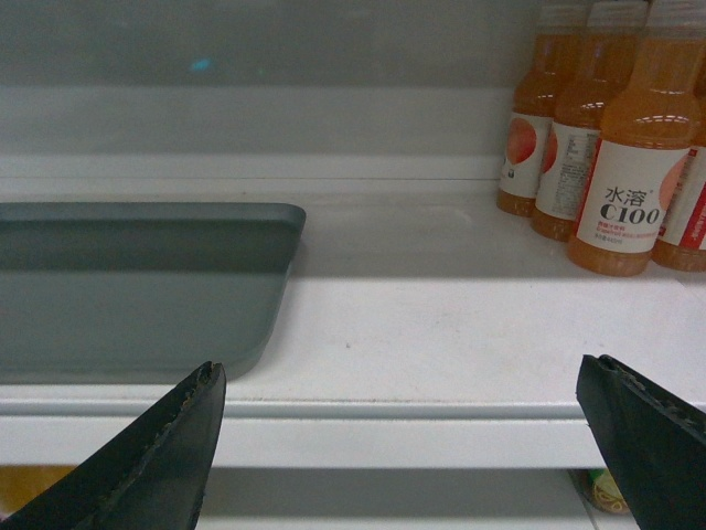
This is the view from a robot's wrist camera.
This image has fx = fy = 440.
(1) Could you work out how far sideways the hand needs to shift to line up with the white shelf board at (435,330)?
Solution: 39 millimetres to the right
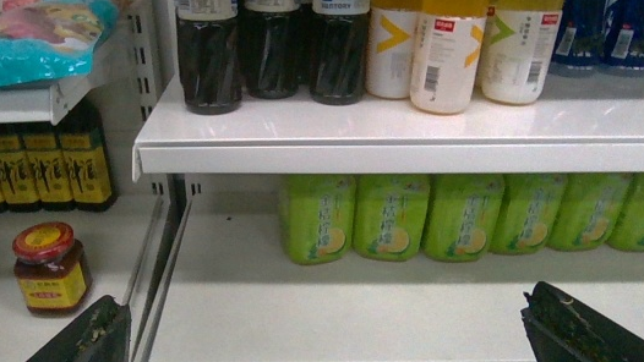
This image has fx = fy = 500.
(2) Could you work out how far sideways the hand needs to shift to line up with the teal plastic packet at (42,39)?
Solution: 221 millimetres to the left
